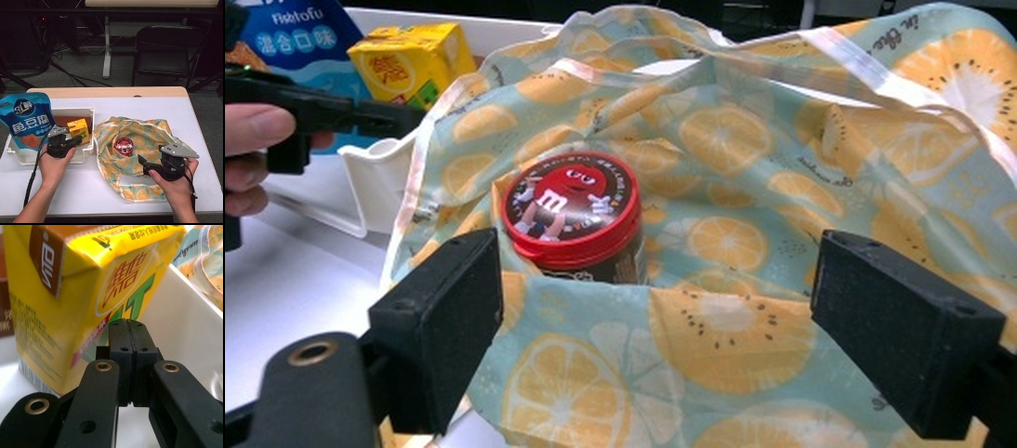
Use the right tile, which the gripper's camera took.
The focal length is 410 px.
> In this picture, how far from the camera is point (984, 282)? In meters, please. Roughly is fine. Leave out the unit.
0.12
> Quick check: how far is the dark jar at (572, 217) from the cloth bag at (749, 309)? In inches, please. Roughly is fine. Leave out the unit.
3
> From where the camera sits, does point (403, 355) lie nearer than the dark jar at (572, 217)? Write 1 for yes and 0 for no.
1
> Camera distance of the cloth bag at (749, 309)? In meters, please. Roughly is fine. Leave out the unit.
0.12
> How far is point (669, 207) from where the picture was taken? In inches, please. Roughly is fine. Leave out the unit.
11
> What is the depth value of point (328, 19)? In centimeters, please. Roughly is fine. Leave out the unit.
30
